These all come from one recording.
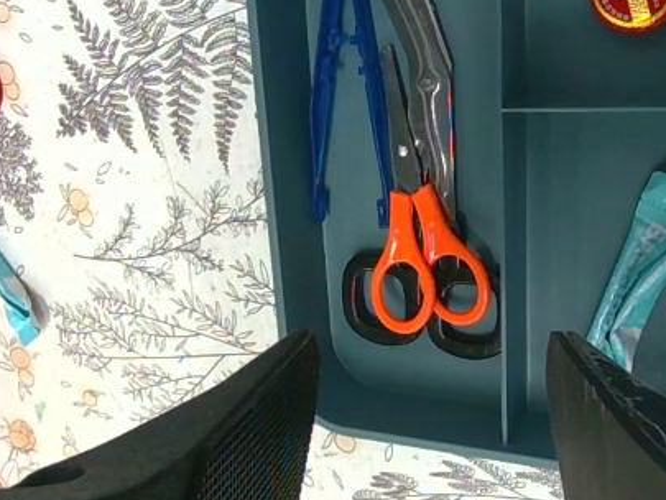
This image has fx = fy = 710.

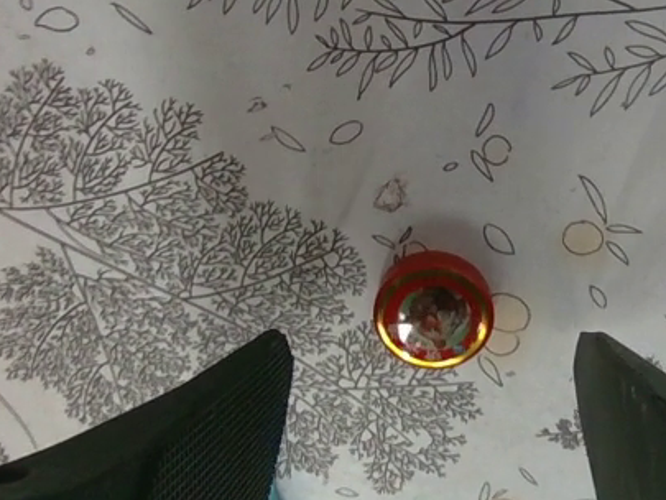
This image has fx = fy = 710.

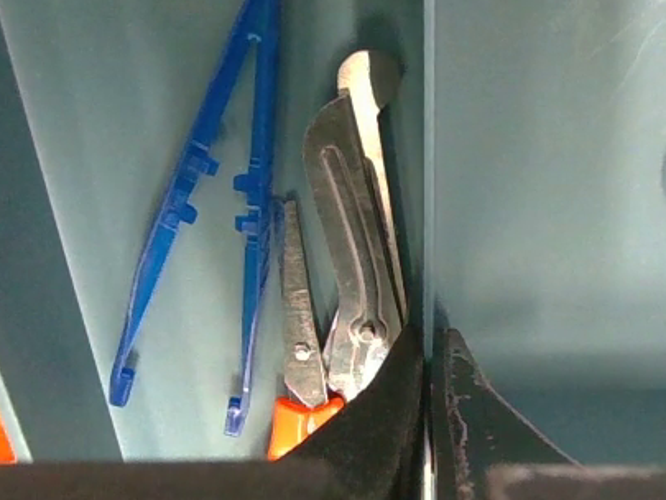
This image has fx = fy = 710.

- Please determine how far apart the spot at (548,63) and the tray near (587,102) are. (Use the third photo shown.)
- Roughly 1.1cm.
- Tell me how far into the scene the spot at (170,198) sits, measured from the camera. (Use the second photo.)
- It's 15.9cm away.
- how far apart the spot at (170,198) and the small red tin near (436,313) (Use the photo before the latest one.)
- Best guess: 6.2cm.
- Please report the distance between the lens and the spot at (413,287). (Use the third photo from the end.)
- About 23.6cm from the camera.
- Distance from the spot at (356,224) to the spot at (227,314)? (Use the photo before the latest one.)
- Estimated: 3.9cm.
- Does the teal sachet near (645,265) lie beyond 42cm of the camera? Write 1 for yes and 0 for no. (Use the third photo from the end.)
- 0
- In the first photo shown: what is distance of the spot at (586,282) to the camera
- About 21.5cm from the camera.
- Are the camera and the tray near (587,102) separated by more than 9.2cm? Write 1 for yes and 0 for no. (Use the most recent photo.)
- 1
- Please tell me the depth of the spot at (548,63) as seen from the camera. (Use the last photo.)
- Looks like 12.9cm.
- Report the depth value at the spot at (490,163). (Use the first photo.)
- That's 22.1cm.
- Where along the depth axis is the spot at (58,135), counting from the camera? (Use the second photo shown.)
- I'd estimate 15.7cm.
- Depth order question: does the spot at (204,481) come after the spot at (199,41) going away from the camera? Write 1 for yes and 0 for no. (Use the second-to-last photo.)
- 0
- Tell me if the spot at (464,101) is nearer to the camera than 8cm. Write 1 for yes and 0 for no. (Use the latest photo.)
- 0
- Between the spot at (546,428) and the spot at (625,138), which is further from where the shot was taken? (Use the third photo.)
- The spot at (546,428) is further.
